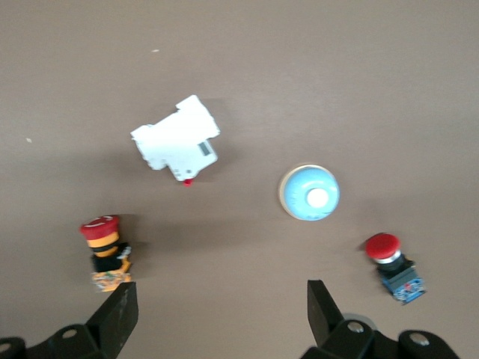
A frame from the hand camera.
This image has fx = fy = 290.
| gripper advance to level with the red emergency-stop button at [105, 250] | 14.0 centimetres. |
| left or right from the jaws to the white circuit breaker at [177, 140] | Left. |
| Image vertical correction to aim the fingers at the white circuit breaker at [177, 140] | Up. |
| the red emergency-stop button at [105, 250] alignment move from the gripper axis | Left by 13.2 centimetres / down by 3.1 centimetres. |
